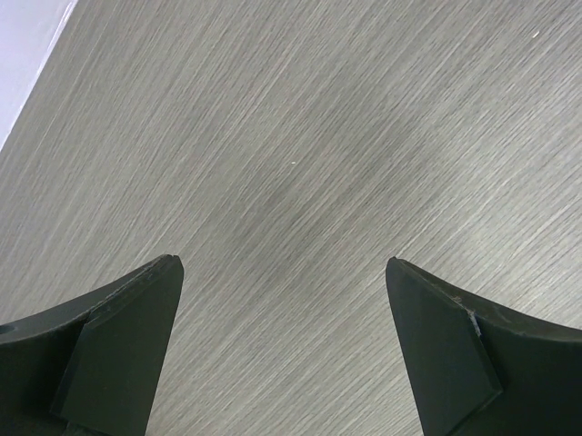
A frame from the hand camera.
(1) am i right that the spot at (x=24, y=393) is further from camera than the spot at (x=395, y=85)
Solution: no
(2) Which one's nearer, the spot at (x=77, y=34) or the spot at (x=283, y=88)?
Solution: spot at (x=283, y=88)
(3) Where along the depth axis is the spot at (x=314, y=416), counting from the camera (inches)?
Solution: 11.5
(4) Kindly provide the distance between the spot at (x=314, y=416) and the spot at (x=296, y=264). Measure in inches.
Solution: 5.0
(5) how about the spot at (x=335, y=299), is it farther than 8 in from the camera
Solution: yes
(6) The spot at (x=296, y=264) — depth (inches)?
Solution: 11.3
